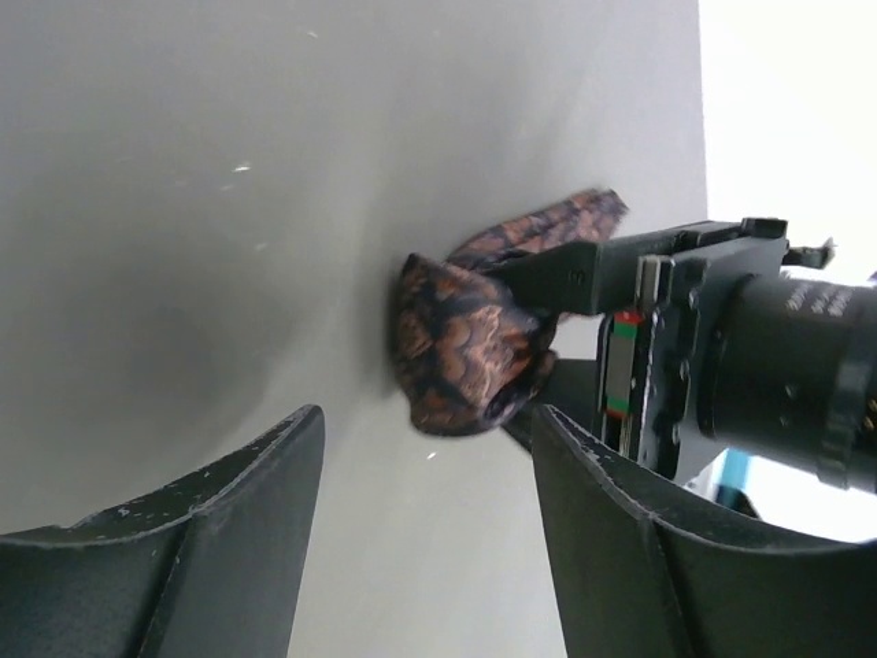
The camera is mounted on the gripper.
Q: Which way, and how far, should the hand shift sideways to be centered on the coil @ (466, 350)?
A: 1.3 cm right
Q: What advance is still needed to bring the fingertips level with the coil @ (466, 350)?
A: Roughly 2.5 cm
